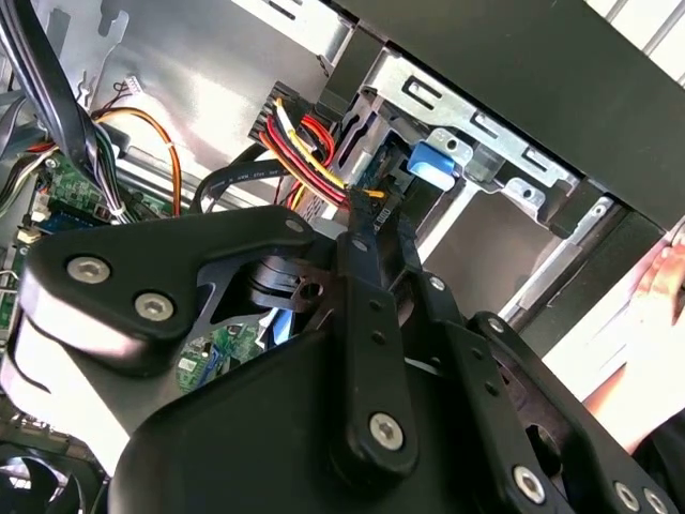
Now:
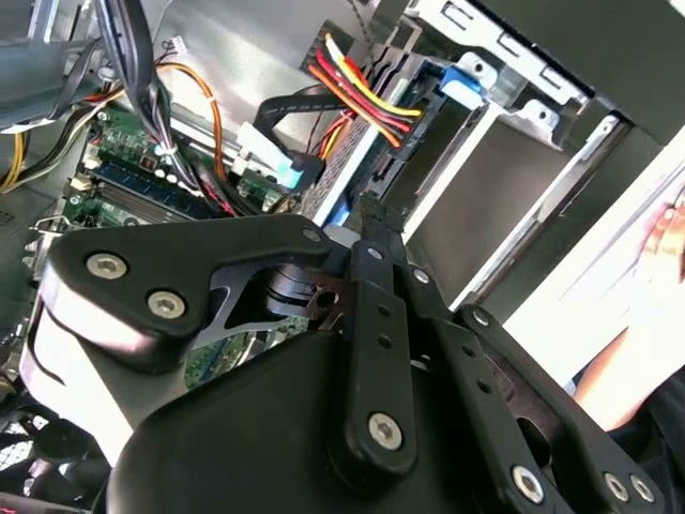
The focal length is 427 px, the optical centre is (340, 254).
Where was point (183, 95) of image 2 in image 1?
[141, 139]
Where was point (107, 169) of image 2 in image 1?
[57, 221]
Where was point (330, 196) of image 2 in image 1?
hidden
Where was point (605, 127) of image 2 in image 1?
[598, 210]
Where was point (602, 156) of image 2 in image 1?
[595, 242]
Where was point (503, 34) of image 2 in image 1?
[478, 113]
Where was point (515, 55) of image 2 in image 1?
[492, 135]
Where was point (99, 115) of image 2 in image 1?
[46, 162]
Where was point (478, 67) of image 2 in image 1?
[452, 144]
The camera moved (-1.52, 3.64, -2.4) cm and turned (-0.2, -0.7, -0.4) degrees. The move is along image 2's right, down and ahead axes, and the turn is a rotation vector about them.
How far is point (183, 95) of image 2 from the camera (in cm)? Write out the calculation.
Match in image 1: (141, 139)
Lens distortion: small
Corrected for the turn = (141, 139) rotated by (0.2, 0.7, 0.4) degrees = (148, 137)
Parallax in y = 137 - 95 = 42 px
Pixels from centre = 137 - 254 = -117 px
Depth = (focal length * move down - pixels from centre * move ahead) / parallax = (427 * 3.64 - (-117) * (-2.4)) / 42 = (1554.28 - 280.8) / 42 = 1273.48 / 42 = 30.3 cm
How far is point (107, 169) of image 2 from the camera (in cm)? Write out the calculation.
Match in image 1: (57, 221)
Lens distortion: small
Corrected for the turn = (57, 221) rotated by (0.2, 0.7, 0.4) degrees = (65, 218)
Parallax in y = 218 - 169 = 49 px
Pixels from centre = 218 - 254 = -36 px
Depth = (focal length * move down - pixels from centre * move ahead) / parallax = (427 * 3.64 - (-36) * (-2.4)) / 49 = (1554.28 - 86.4) / 49 = 1467.88 / 49 = 30.0 cm
